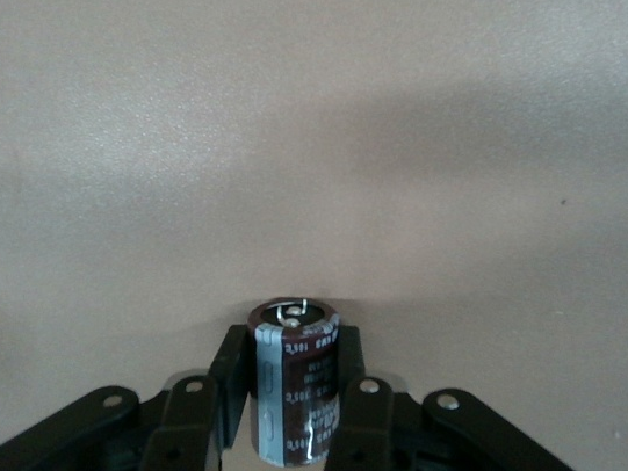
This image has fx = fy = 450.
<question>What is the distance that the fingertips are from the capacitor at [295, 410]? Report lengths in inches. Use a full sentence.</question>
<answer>The distance separating the capacitor at [295, 410] from the fingertips is 1.0 inches.</answer>
